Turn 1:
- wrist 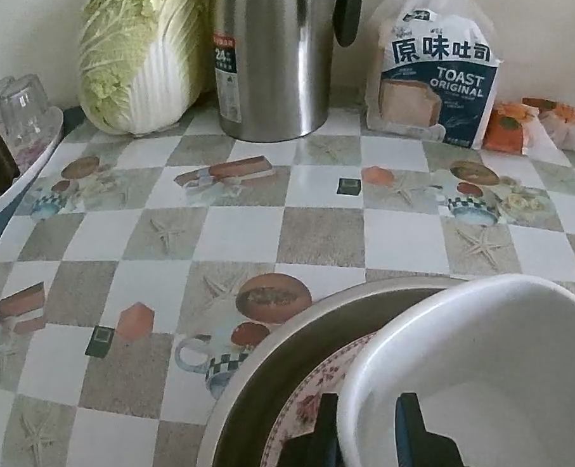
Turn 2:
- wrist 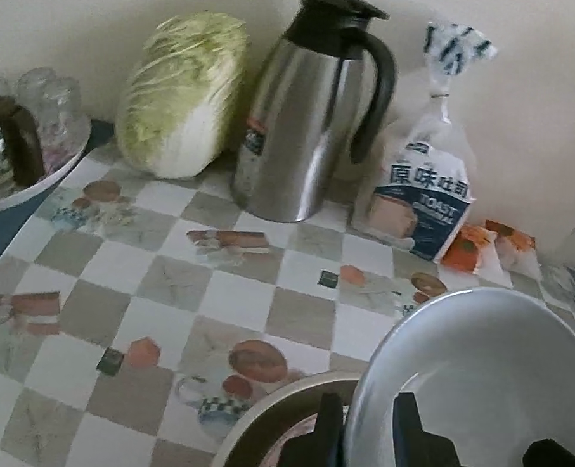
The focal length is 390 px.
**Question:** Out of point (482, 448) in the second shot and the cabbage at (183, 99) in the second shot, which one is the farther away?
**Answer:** the cabbage at (183, 99) in the second shot

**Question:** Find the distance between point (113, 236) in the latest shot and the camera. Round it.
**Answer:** approx. 41 cm

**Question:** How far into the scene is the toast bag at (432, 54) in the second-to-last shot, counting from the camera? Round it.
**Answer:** approx. 33 cm

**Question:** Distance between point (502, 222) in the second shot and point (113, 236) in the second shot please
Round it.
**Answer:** approx. 57 cm

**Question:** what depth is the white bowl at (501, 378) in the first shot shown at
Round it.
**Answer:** approx. 14 cm

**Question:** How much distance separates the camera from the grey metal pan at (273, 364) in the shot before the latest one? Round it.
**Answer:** approx. 18 cm

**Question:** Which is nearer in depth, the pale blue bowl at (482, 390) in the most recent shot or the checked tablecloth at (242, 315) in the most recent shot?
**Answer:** the pale blue bowl

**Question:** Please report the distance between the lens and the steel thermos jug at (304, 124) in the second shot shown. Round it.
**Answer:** approx. 42 cm

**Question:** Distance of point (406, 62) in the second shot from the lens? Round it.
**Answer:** approx. 46 cm

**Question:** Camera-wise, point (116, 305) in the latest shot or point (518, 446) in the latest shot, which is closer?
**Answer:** point (518, 446) in the latest shot

